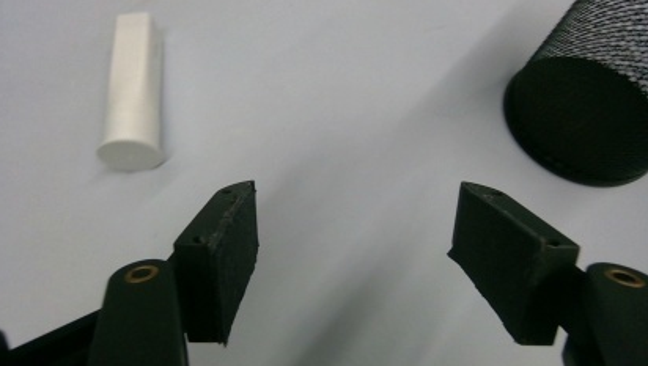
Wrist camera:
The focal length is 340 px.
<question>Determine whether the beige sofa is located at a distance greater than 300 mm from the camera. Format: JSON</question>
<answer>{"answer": null}</answer>
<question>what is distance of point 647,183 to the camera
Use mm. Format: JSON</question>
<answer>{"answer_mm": 174}</answer>
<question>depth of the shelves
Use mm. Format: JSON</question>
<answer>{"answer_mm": null}</answer>
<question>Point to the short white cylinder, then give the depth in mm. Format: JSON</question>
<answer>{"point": [134, 90], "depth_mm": 170}</answer>
